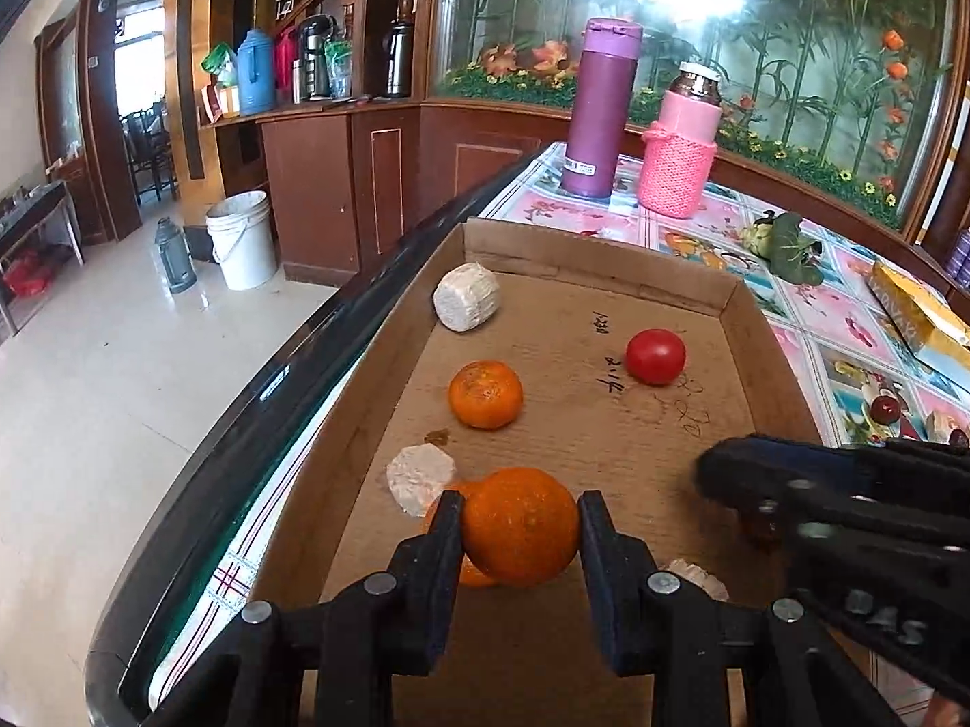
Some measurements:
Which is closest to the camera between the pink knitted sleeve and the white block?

the white block

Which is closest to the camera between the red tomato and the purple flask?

the red tomato

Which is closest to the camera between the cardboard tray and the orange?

the orange

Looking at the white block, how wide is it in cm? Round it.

4cm

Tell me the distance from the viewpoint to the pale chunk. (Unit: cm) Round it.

15cm

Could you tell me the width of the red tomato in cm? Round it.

3cm

